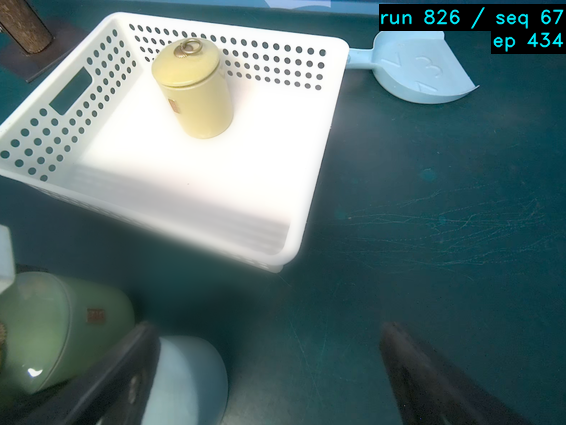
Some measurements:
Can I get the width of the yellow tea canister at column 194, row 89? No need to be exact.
Probably around 0.07 m.
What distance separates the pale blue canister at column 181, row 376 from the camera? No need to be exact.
It's 0.15 m away.
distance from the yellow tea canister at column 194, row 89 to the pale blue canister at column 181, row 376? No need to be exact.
It comes to 0.25 m.
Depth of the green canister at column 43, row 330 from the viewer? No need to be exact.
0.16 m from the camera.
